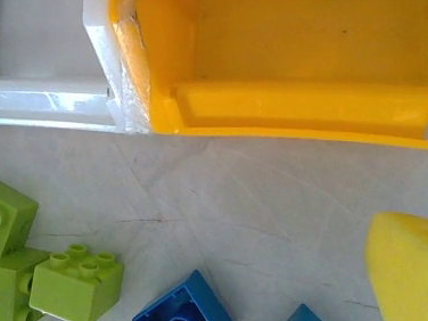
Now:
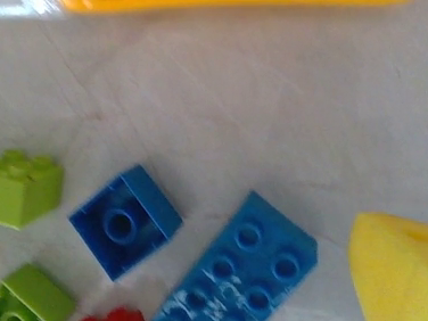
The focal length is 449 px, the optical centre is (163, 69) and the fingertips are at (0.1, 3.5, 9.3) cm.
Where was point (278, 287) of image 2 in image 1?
out of view
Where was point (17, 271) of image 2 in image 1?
out of view
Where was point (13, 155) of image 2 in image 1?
[79, 252]
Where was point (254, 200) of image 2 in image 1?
[306, 316]
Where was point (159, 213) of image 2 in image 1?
out of view
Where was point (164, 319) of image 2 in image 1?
out of view
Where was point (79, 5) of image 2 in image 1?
[167, 129]
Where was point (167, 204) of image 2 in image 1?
[224, 312]
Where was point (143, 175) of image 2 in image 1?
[202, 283]
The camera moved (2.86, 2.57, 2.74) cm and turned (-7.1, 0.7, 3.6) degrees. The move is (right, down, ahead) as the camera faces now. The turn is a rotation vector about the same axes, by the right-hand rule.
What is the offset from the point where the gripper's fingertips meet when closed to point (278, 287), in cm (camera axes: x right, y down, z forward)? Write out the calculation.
Match in image 1: out of view, so can't triangulate
Depth ≈ 15.8 cm
Right of the camera = (x - centre x) · depth / focal length = (278 - 163) · 15.8 / 449 = 4.0 cm
Down from the camera = (y - centre y) · depth / focal length = (287 - 69) · 15.8 / 449 = 7.7 cm
From the fingertips = (right, down, depth) - fingertips = (4.0, 7.7, 15.8) - (0.1, 3.5, 9.3) = (3.9, 4.2, 6.5) cm
Would the fingertips close on that exact spot? no
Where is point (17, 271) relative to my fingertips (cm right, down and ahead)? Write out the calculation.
Match in image 1: out of view, so can't triangulate
Depth ≈ 20.3 cm
Right of the camera = (x - centre x) · depth / focal length = (17 - 163) · 20.3 / 449 = -6.6 cm
Down from the camera = (y - centre y) · depth / focal length = (271 - 69) · 20.3 / 449 = 9.1 cm
From the fingertips = (right, down, depth) - fingertips = (-6.6, 9.1, 20.3) - (0.1, 3.5, 9.3) = (-6.7, 5.6, 11.0) cm
Would the fingertips close on that exact spot? no
